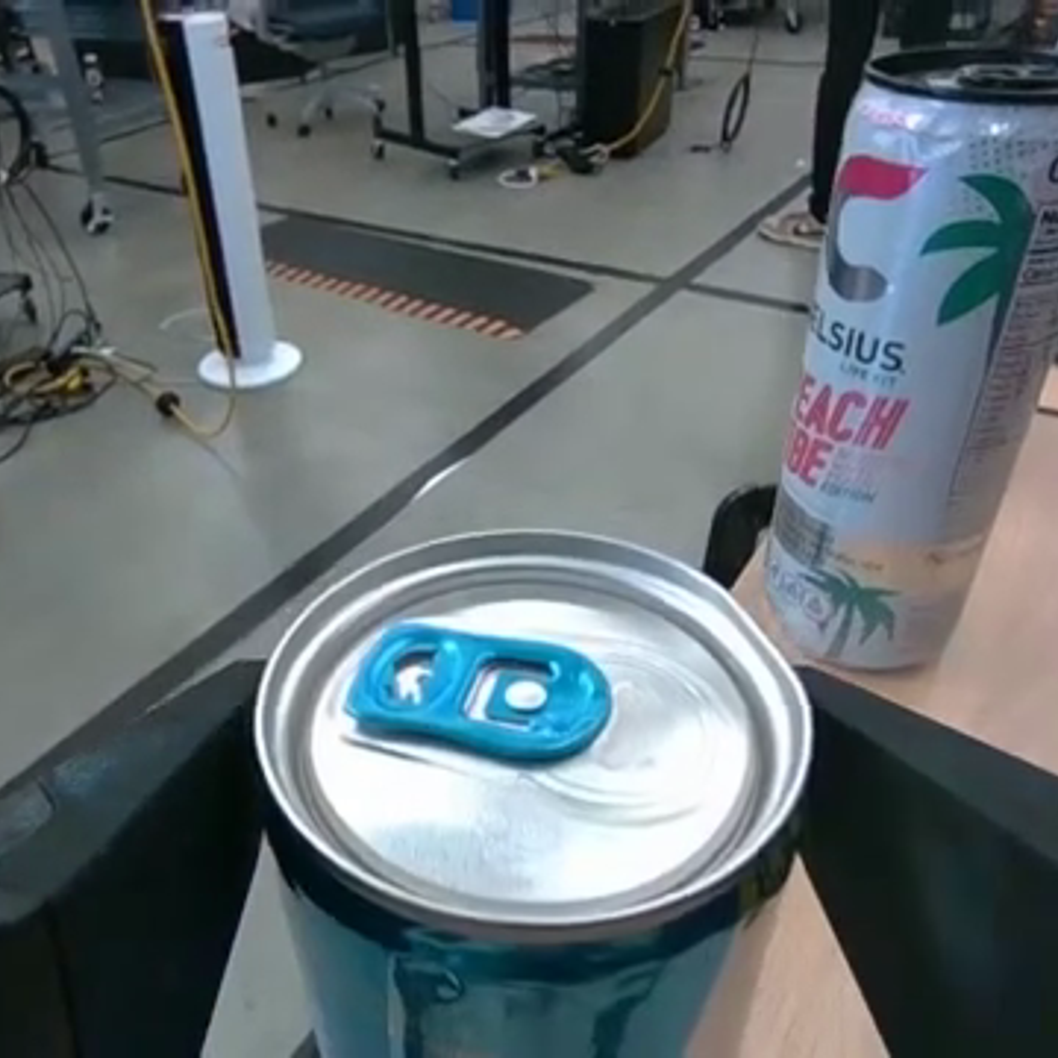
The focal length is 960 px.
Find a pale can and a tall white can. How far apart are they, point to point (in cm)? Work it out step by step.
Pale can: pixel (536, 724), depth ≈ 9.1 cm
Tall white can: pixel (988, 130), depth ≈ 19.0 cm
Offset across the image ≈ 14.2 cm
Depth offset = 19.0 - 9.1 = 9.9 cm
Distance = √(offset across the image² + depth offset²) = √(14.2² + 9.9²) = 17.3 cm
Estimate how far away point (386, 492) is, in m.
2.182
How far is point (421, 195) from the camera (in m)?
3.927
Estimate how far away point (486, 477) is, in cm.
220.3
